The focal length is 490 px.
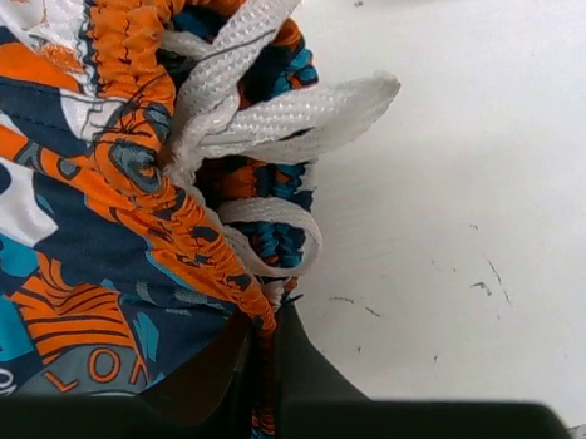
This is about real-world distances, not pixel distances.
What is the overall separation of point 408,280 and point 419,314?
0.082 feet

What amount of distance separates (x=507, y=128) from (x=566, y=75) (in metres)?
0.040

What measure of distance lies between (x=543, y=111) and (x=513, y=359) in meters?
0.157

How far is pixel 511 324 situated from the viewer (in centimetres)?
31.0

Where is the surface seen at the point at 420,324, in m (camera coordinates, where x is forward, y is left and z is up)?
(0.308, -0.081, -0.066)

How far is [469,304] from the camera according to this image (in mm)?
305

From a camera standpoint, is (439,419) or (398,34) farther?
(398,34)

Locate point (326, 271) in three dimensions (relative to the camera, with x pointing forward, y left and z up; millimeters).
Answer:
(292, -20, -31)

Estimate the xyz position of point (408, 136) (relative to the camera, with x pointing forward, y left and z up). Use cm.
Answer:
(27.5, -6.3, 4.6)

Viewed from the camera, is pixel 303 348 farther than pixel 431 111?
No

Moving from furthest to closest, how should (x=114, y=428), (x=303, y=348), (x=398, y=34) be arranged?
(x=398, y=34) > (x=303, y=348) > (x=114, y=428)

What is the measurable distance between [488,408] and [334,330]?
0.278 m

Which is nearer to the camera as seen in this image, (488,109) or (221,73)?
(221,73)

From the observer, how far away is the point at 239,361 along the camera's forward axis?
9.4 centimetres

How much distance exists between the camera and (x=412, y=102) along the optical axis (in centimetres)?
27.1

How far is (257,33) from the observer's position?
0.377ft

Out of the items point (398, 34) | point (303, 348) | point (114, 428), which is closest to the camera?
point (114, 428)

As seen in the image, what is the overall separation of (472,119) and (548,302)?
12.8cm

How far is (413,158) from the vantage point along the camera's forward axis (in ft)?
0.913

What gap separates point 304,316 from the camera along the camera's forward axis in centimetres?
29.8

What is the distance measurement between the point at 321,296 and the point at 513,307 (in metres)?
0.123

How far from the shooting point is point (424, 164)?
0.279 meters

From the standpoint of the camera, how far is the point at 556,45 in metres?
0.268
